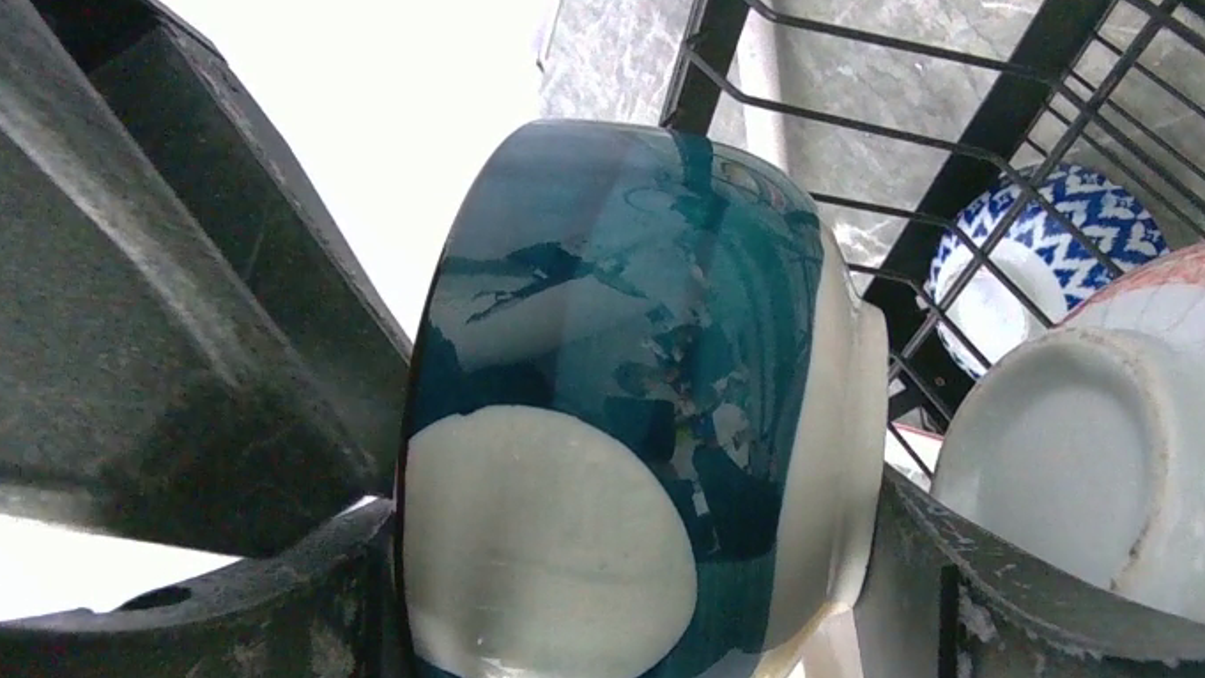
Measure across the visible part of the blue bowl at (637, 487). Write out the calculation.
Physical span ≈ 6.7 cm
Opposite edges: (406, 414), (880, 468)
Apparent span = √((880 - 406)² + (468 - 414)²) = 477 px
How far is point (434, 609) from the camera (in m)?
0.10
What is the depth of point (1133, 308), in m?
0.11
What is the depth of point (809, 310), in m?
0.10
